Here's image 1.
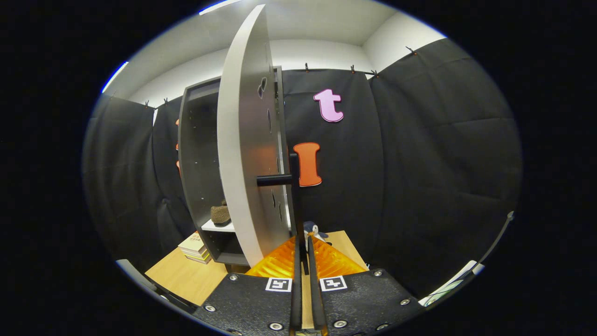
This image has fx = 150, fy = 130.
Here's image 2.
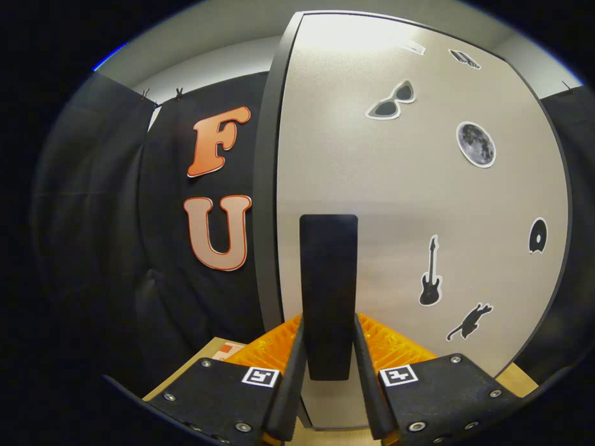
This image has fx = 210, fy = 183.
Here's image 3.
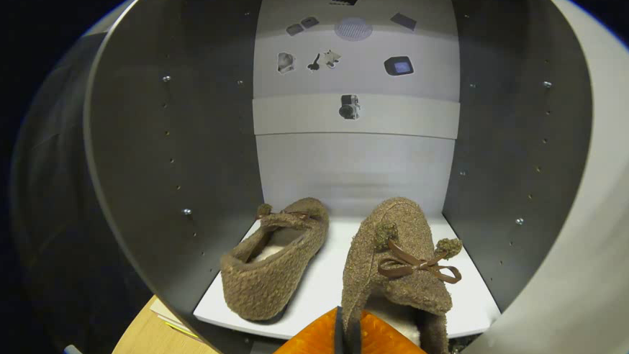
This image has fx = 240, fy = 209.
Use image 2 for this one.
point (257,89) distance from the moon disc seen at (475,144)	83.6 centimetres
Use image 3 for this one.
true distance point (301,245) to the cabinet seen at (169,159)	16.9 centimetres
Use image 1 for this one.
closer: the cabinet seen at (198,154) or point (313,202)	The cabinet seen at (198,154)
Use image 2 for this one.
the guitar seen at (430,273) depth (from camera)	13.8 centimetres
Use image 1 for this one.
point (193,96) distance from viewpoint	37.6 centimetres
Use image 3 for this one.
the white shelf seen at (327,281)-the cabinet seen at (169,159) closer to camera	The cabinet
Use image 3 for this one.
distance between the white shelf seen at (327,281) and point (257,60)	40.4 centimetres
